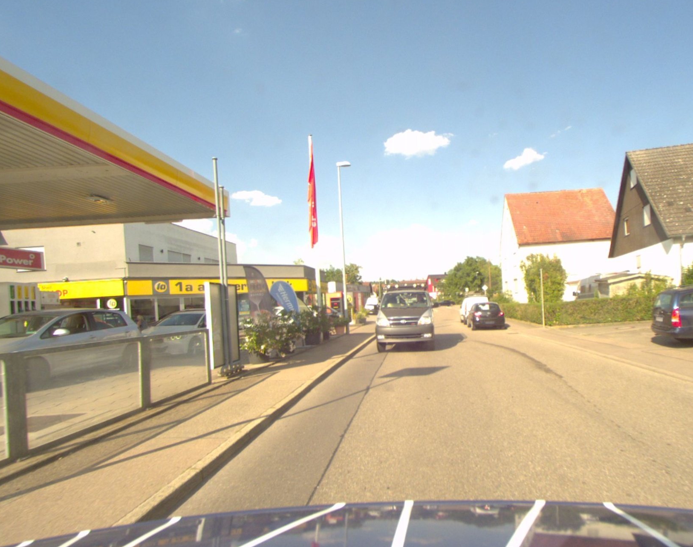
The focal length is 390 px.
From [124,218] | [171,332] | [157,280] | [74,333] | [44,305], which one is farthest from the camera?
[157,280]

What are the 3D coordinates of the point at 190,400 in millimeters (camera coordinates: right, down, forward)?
(-2467, 2112, 6708)

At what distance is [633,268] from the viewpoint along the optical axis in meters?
22.9

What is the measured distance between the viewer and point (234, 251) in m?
33.5

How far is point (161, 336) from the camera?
13.0 meters

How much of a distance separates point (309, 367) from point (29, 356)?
17.3ft

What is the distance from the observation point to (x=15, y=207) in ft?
41.0

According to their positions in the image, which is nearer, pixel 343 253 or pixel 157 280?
pixel 343 253

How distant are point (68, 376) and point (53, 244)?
2117cm

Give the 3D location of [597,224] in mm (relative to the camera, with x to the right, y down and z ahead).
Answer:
(25012, -4904, 35404)

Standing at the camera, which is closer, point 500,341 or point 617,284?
point 500,341

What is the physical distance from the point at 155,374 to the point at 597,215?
133 ft

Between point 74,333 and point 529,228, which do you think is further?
point 529,228

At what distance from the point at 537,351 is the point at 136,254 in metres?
20.4

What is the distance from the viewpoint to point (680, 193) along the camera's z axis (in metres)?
18.6

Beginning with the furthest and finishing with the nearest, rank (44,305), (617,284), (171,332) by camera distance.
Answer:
1. (617,284)
2. (171,332)
3. (44,305)

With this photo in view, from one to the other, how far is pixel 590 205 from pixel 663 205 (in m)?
21.3

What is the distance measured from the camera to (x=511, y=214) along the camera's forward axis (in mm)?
40094

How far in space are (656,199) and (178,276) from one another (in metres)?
26.2

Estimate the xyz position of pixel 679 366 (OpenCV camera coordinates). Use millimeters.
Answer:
(6920, 1910, 6868)

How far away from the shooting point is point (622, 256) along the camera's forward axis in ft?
81.6

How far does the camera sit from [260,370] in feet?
31.0

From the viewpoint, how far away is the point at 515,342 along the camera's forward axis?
13.7 m
